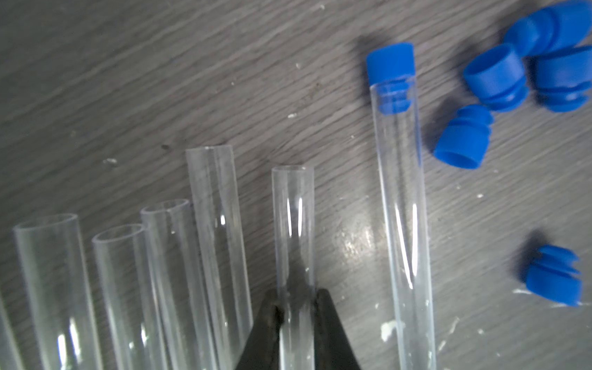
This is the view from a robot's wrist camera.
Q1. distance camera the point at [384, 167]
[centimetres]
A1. approximately 9.5 centimetres

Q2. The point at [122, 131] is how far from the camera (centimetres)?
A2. approximately 8.2 centimetres

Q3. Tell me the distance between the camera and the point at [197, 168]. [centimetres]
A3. approximately 8.6 centimetres

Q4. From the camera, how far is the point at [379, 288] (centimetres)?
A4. approximately 10.5 centimetres

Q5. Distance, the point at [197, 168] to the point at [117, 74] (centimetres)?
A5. approximately 4.1 centimetres

